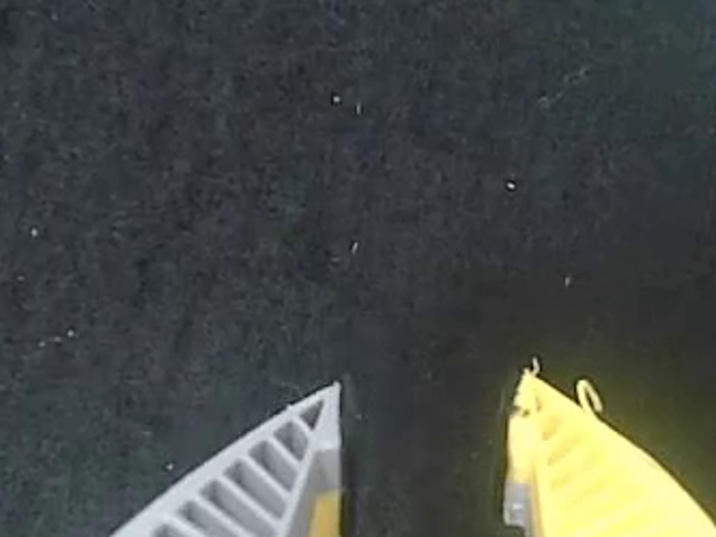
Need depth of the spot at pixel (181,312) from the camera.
16.6 cm.
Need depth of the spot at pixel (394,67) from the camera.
16.8 cm.
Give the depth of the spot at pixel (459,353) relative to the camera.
16.5 cm.
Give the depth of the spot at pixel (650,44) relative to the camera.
16.8 cm.
